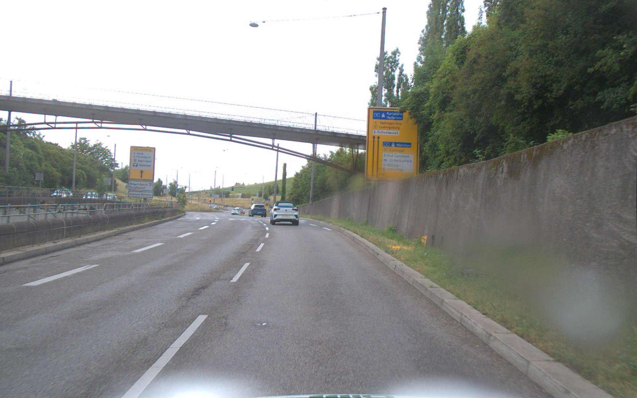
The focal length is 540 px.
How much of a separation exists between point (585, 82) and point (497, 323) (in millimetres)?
6354

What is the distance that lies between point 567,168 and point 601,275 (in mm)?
1813

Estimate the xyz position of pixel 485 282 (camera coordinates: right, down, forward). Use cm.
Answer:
(260, 133, 860)

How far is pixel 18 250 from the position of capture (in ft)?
42.8

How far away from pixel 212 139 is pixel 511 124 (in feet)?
112

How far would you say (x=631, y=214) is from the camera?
6.10 meters

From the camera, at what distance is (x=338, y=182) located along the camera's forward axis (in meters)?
53.2

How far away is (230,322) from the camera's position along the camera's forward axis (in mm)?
6769

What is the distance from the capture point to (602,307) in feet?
20.0

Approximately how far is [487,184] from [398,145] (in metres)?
16.3

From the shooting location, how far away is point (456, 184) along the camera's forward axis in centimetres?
1371

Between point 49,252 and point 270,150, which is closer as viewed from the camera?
point 49,252

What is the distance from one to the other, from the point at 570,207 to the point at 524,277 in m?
1.35

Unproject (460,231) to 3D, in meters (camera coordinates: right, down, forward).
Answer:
(3.25, 0.81, 12.73)

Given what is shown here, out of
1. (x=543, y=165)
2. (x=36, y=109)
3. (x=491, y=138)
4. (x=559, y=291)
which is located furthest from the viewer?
(x=36, y=109)

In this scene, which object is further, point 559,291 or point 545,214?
point 545,214

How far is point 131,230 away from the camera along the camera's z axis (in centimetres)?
2399

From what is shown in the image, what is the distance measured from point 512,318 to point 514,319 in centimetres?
2

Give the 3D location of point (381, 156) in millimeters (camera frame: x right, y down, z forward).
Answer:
(2938, -1921, 27441)

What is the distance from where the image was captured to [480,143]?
1863cm

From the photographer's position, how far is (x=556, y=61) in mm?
10588

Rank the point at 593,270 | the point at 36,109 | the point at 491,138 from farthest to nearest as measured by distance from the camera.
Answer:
the point at 36,109, the point at 491,138, the point at 593,270

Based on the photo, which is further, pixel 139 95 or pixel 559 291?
pixel 139 95
